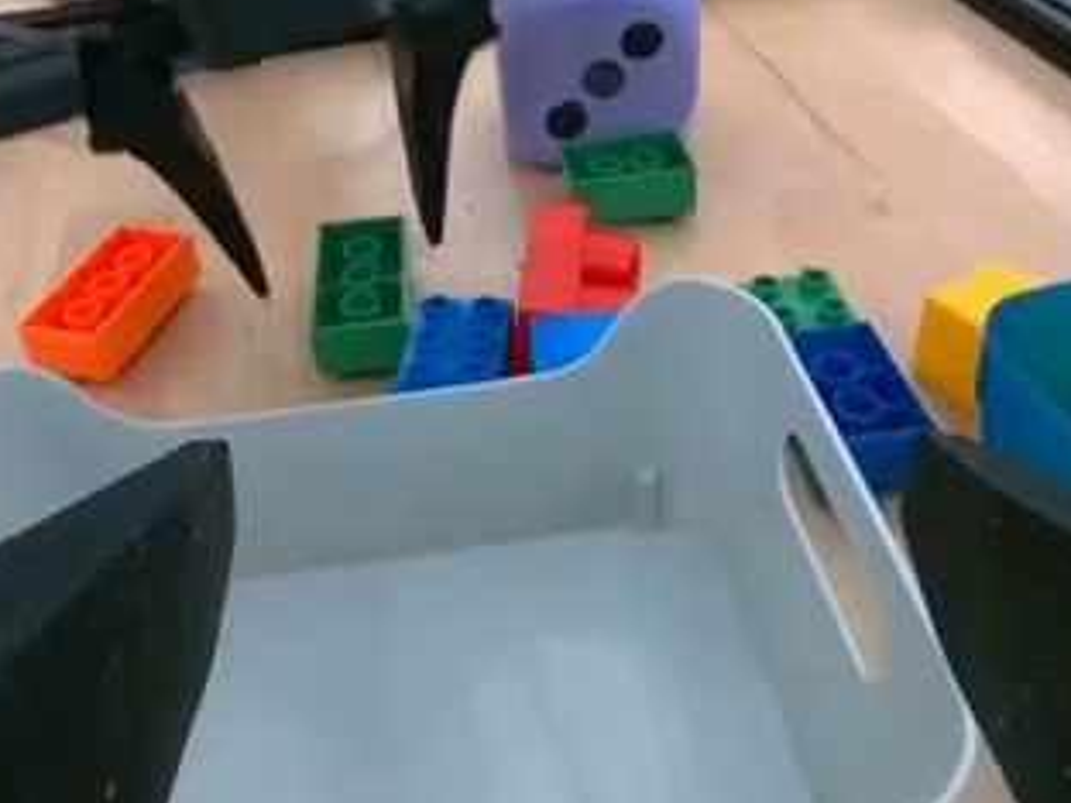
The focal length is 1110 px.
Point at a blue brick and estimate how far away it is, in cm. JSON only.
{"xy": [465, 324], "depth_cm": 34.7}
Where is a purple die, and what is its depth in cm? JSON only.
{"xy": [595, 29], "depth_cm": 42.7}
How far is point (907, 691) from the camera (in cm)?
18.8
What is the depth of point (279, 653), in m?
0.281
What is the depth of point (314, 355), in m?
0.364
